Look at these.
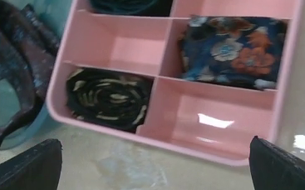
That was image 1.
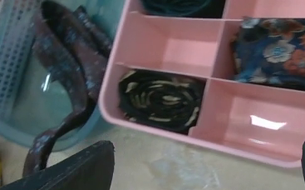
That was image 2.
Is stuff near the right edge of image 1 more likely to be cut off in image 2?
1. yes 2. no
1. yes
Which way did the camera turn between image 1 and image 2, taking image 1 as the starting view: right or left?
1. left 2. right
1. left
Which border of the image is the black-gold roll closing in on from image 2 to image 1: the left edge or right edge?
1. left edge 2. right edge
1. left edge
